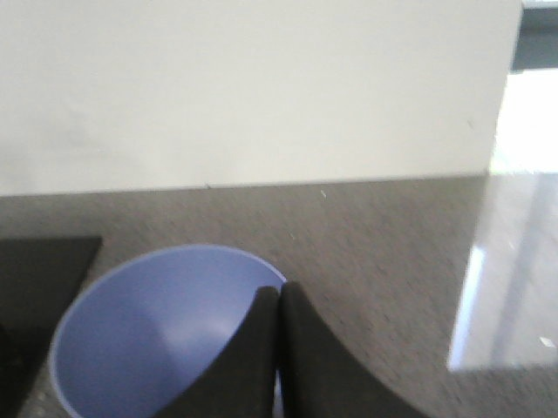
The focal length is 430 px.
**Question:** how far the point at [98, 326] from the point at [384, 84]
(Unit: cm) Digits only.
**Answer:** 39.1

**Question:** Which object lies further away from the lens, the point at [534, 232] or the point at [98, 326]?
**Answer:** point at [534, 232]

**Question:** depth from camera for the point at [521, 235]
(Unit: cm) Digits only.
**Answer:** 44.3

